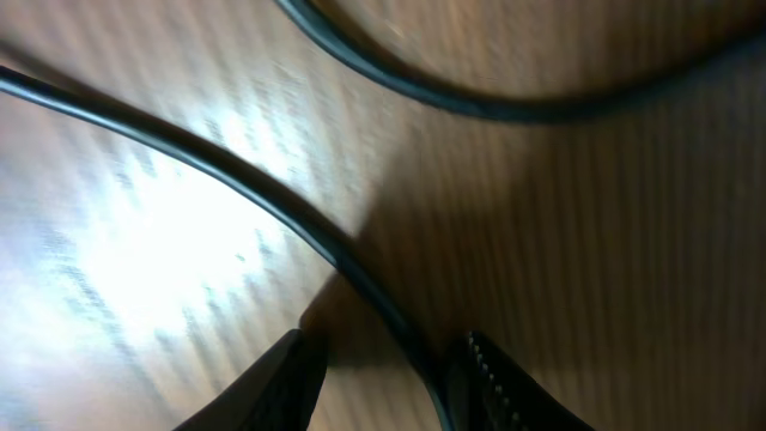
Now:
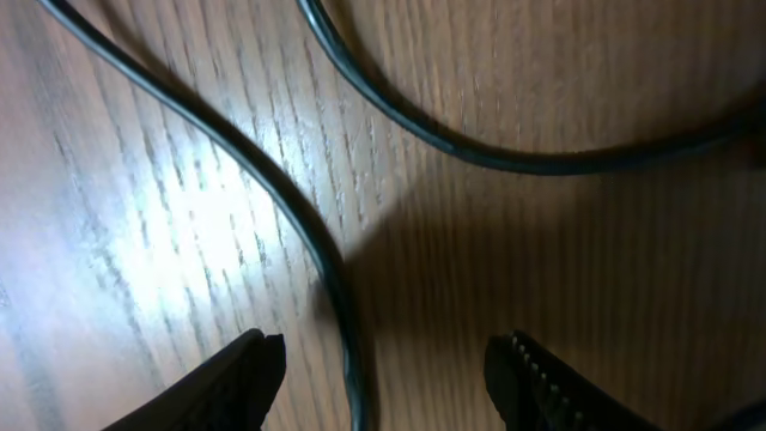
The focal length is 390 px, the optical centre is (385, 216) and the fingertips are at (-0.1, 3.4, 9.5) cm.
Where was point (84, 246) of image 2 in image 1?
[42, 266]
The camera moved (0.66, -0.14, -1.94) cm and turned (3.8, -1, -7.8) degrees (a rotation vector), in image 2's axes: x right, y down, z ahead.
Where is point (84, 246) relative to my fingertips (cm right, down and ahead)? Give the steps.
Same point in image 1: (42, 266)
Lens distortion: small
With the camera's turn undone = (42, 266) rotated by (-3.8, 1, 7.8) degrees = (46, 245)
Shift in x = 46 - 84 = -38 px
Pixels from centre = 46 - 385 = -339 px
Depth = (focal length * move right - pixels from centre * move ahead) / shift = (390 * 0.66 - (-339) * (-1.94)) / (-38) = (257.4 - 657.66) / (-38) = -400.26 / (-38) = 10.5 cm
Right of the camera = (x - centre x) * depth / focal length = (84 - 385) * 10.5 / 390 = -8.1 cm
Down from the camera = (y - centre y) * depth / focal length = (246 - 216) * 10.5 / 390 = 0.8 cm
Offset = (right, down, depth) - fingertips = (-8.1, 0.8, 10.5) - (-0.1, 3.4, 9.5) = (-8.0, -2.6, 1.0) cm
Would the fingertips close on that exact spot? no
